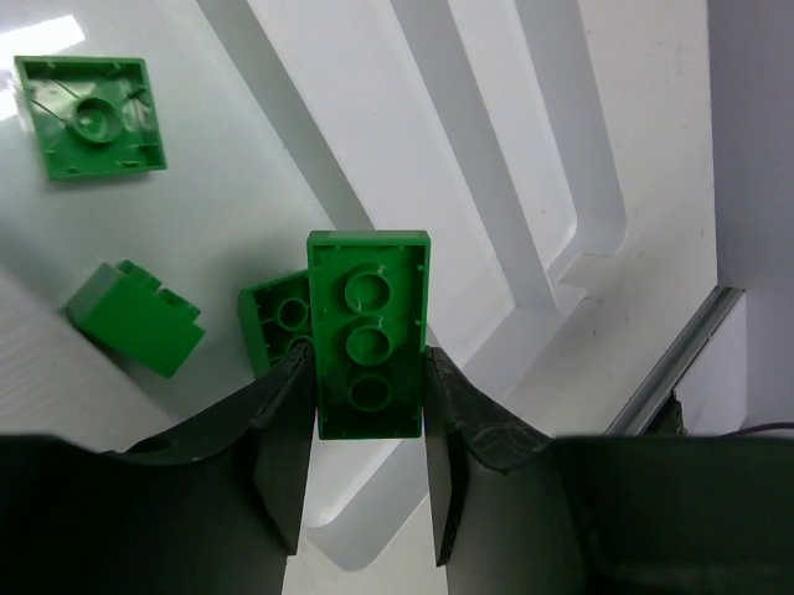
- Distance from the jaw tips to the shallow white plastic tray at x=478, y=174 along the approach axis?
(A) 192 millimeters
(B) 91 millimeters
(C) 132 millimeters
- C
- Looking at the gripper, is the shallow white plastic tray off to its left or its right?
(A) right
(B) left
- A
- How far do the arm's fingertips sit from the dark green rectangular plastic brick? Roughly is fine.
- 24 millimeters
